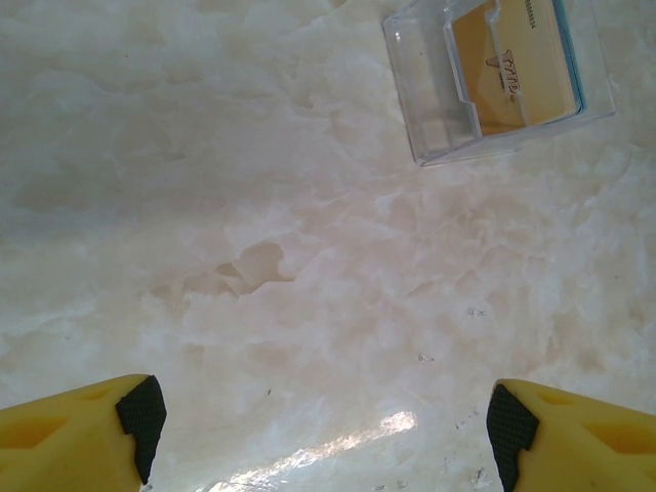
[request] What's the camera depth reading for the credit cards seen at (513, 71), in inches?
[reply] approximately 9.9 inches
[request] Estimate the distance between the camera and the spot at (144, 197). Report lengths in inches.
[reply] approximately 8.6 inches
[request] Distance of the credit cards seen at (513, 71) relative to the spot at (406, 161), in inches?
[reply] approximately 3.4 inches
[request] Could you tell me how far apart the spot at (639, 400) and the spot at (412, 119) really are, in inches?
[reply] approximately 12.0 inches
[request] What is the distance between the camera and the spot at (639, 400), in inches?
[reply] approximately 13.3 inches
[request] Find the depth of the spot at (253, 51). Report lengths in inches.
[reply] approximately 9.7 inches
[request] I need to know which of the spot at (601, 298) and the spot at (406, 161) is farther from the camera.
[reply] the spot at (601, 298)
